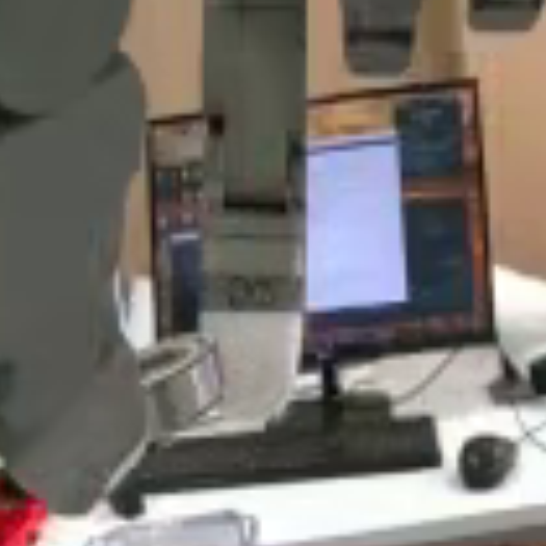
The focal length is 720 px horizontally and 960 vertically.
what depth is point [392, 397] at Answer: around 118.6 cm
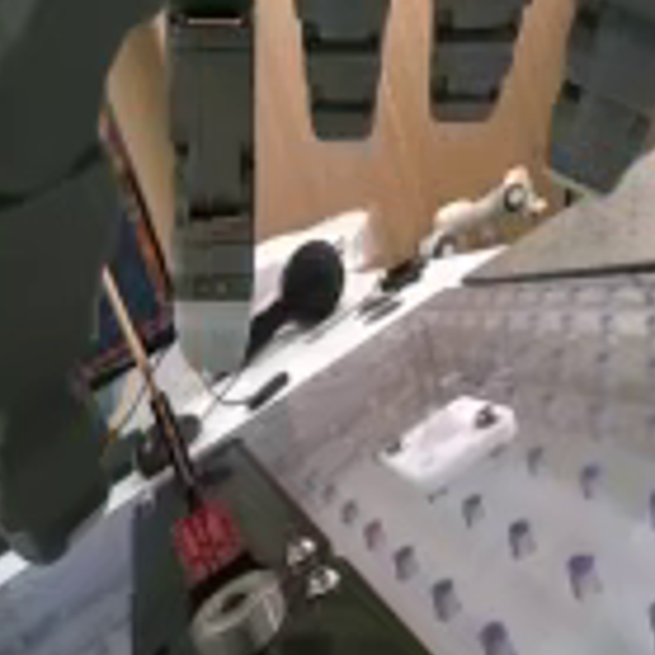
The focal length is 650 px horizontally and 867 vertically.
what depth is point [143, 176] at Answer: around 254.4 cm
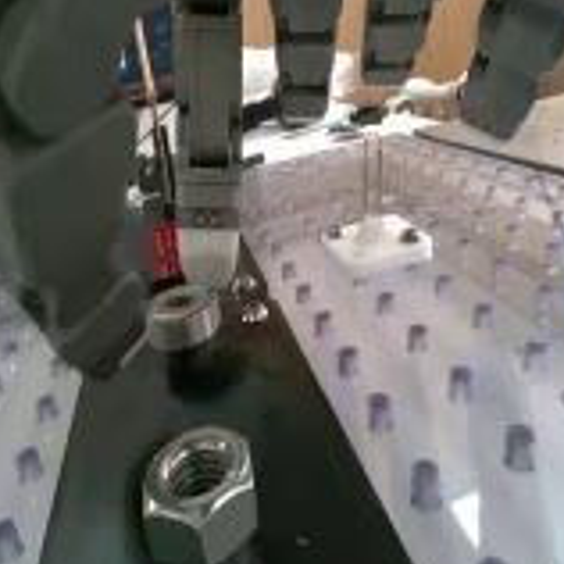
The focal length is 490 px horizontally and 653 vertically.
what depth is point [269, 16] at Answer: around 230.6 cm
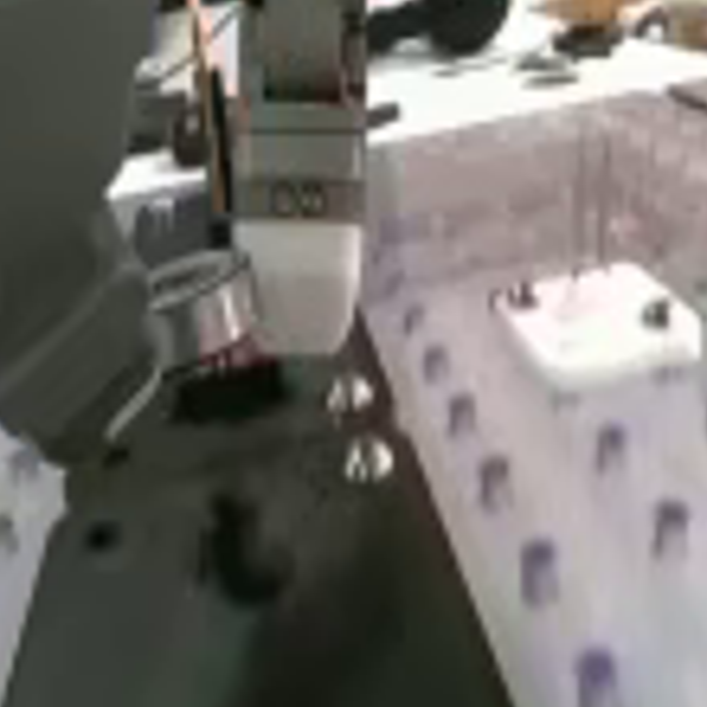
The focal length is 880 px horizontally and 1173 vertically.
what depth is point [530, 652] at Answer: around 13.4 cm
